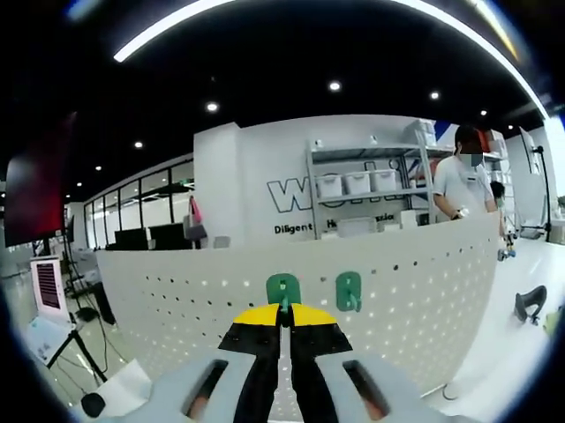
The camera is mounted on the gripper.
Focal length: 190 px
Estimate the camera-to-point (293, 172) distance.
2.58 m
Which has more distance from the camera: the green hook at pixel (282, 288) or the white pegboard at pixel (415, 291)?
The white pegboard
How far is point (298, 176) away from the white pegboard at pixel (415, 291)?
2.51 m
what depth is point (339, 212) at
2.50 m
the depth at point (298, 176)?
2.58 m
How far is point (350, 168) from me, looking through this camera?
2.49 m
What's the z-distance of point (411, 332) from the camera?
0.16 m
